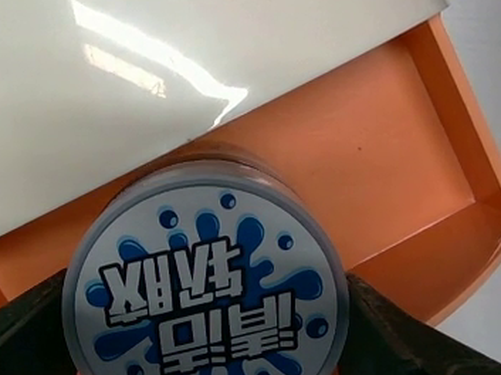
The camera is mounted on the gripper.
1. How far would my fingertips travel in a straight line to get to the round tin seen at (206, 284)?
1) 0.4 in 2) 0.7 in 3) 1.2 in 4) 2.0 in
3
